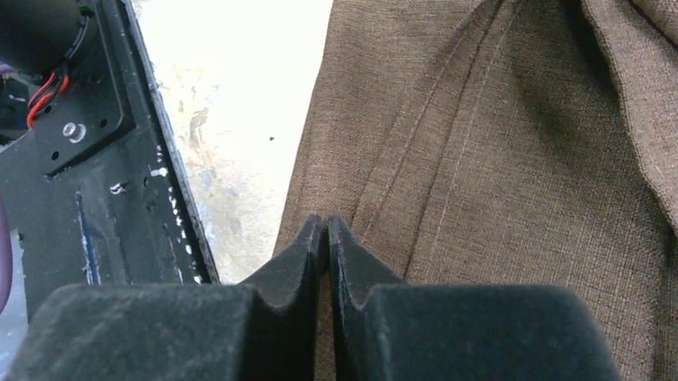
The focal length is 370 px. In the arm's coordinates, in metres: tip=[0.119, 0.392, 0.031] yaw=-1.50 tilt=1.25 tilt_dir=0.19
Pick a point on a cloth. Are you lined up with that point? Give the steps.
Cloth: pixel (488, 154)
Where the gripper would land, going straight down: (336, 230)
Error right in the picture ≈ 0.066 m
Error up in the picture ≈ 0.027 m
Picture right, in the arm's axes = (cos(yaw), sin(yaw)) = (cos(-1.50), sin(-1.50)) = (0.071, -0.997)
Picture up, in the arm's axes = (-sin(yaw), cos(yaw)) = (0.997, 0.071)
Move = error right × picture right + error up × picture up = 0.066 × (0.071, -0.997) + 0.027 × (0.997, 0.071) = (0.032, -0.064) m
Goal = tip + move = (0.119, 0.392) + (0.032, -0.064) = (0.151, 0.328) m
Distance to move = √(0.032² + (-0.064)²) = 0.072 m
Lined up (within 0.02 m)? 0.072 ≥ 0.02, so no
